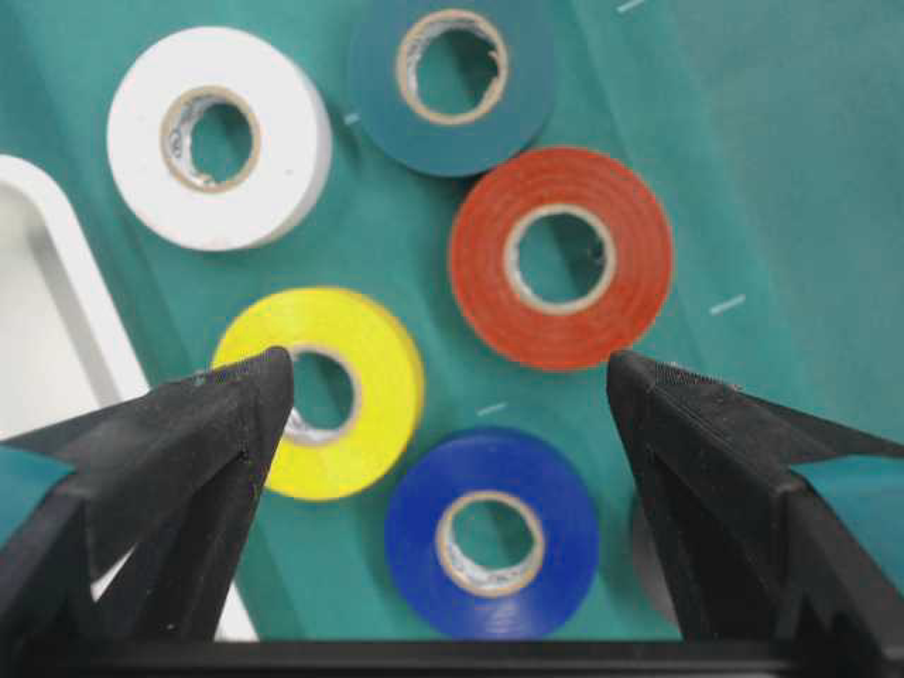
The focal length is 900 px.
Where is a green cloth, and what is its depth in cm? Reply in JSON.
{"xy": [754, 112], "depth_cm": 30.9}
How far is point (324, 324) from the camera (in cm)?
31.6
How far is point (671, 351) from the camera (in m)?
0.319
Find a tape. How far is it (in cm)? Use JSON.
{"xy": [199, 69], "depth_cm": 31.4}
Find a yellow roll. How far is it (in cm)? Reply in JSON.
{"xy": [343, 325], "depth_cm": 31.5}
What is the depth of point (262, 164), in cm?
31.4
